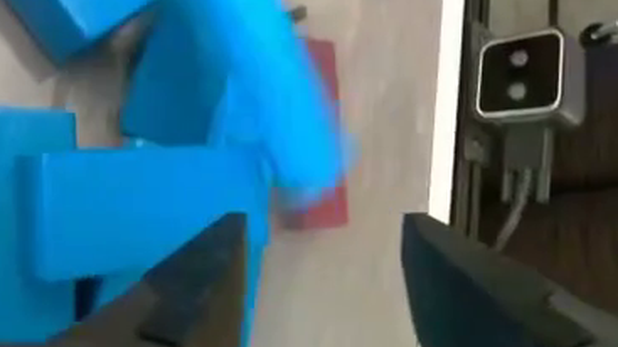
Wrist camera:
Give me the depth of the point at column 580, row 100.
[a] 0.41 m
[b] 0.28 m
b
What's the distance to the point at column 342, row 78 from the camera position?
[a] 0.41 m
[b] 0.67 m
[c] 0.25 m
c
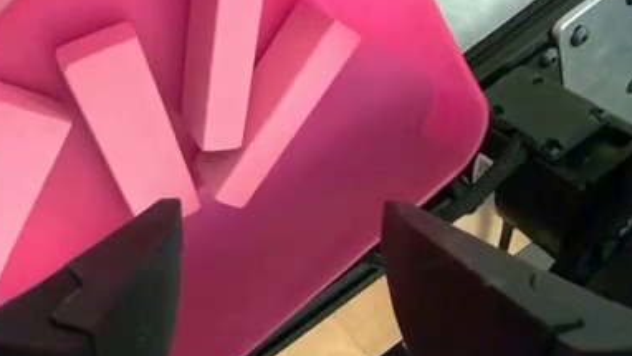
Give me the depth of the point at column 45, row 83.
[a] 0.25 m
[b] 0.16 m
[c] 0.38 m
b
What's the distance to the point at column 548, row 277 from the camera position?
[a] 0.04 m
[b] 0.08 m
b
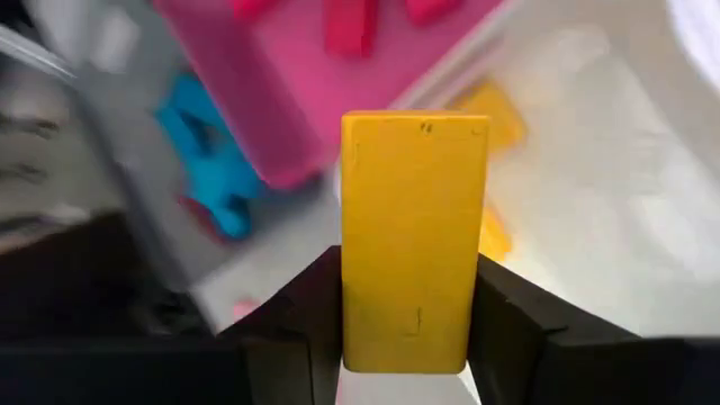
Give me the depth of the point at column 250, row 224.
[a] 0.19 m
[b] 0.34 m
b
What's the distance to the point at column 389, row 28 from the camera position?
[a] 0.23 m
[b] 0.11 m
a
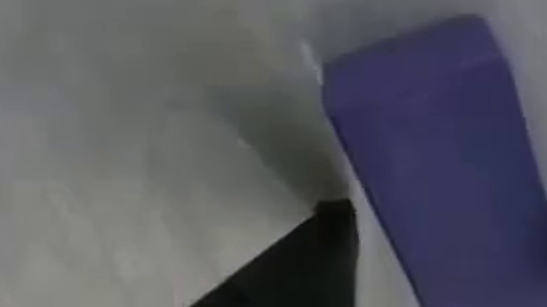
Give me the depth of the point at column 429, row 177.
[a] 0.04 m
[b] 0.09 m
b
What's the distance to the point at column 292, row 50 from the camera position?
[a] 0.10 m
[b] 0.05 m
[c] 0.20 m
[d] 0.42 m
a
